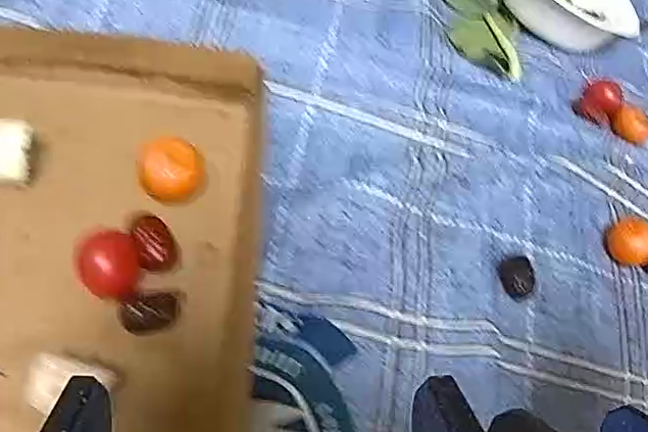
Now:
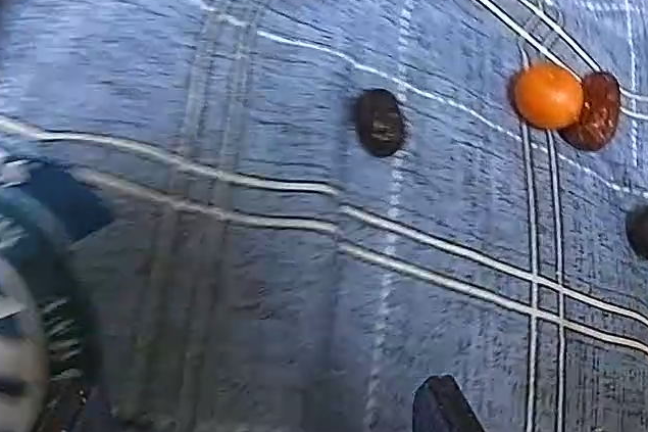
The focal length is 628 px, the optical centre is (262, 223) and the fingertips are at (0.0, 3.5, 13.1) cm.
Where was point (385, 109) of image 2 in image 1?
[521, 269]
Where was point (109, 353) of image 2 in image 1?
out of view
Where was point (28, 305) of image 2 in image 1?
[308, 410]
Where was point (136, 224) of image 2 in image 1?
[371, 355]
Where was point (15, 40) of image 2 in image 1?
[276, 231]
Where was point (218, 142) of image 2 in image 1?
[416, 299]
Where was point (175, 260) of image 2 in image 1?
[398, 378]
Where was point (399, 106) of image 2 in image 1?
[530, 264]
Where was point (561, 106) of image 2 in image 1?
[640, 250]
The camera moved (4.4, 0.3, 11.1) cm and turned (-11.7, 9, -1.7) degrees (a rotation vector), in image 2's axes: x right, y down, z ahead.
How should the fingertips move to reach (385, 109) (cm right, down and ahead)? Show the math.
In image 1: (521, 269)
Lens distortion: too large to triangulate
Depth by eye ≈ 23.4 cm
Right of the camera = (x - centre x) * depth / focal length = (385 - 262) * 23.4 / 628 = 4.6 cm
Down from the camera = (y - centre y) * depth / focal length = (109 - 223) * 23.4 / 628 = -4.2 cm
Offset = (right, down, depth) - fingertips = (4.6, -4.2, 23.4) - (0.0, 3.5, 13.1) = (4.6, -7.7, 10.3) cm
Between the fingers? no
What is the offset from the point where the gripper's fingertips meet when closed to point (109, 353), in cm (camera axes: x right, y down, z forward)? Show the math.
In image 1: out of view, so can't triangulate
Depth by eye ≈ 17.8 cm
Right of the camera ≈ -4.5 cm
Down from the camera ≈ 3.8 cm
Offset = (right, down, depth) - fingertips = (-4.5, 3.8, 17.8) - (0.0, 3.5, 13.1) = (-4.5, 0.3, 4.7) cm
Between the fingers? no
